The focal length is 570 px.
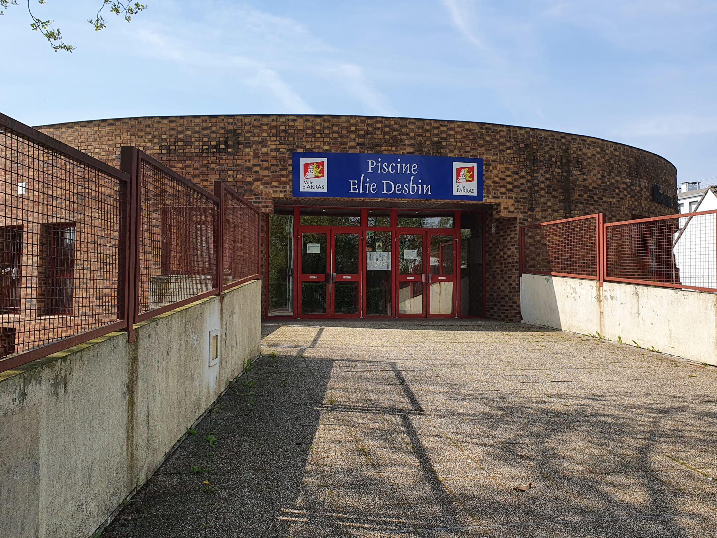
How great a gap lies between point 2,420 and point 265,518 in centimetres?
148

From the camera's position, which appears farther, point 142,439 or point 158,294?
point 158,294

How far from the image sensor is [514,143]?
1383cm

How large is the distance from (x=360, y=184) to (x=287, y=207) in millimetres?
2215

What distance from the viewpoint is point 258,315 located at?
8.33 meters

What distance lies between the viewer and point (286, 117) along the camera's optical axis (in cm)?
1311

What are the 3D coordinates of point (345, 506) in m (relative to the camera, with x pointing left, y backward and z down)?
(0.07, -3.16, 1.32)

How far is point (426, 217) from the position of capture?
15.2 metres

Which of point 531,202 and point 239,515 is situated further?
point 531,202

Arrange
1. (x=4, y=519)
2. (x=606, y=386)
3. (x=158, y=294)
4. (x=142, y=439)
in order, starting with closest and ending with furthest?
(x=4, y=519) < (x=142, y=439) < (x=158, y=294) < (x=606, y=386)

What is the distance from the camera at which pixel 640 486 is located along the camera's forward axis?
11.5 ft

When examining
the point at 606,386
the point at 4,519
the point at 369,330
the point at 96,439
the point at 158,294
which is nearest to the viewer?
the point at 4,519

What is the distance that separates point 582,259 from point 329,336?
17.2ft

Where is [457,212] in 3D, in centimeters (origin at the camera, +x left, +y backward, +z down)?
(-261, -1522, -151)

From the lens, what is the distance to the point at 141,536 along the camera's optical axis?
9.13 ft

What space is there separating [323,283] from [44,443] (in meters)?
12.3

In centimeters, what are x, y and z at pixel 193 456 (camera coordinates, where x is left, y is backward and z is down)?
(115, -396, 130)

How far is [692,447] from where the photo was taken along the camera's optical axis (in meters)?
4.27

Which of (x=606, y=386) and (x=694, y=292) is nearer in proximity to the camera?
(x=606, y=386)

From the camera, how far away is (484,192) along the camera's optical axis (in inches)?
535

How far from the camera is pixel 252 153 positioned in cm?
1306

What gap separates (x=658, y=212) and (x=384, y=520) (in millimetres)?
15818

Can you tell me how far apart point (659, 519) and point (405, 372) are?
4.23 m
